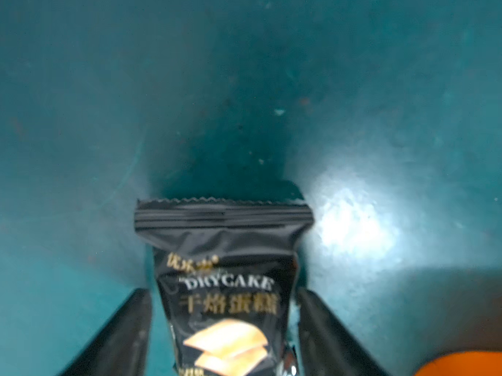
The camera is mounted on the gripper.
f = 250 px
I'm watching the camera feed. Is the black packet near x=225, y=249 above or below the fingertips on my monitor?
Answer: Above.
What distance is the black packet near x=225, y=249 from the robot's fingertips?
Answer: 0.037 m.
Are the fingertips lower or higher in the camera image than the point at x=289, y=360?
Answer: Higher.
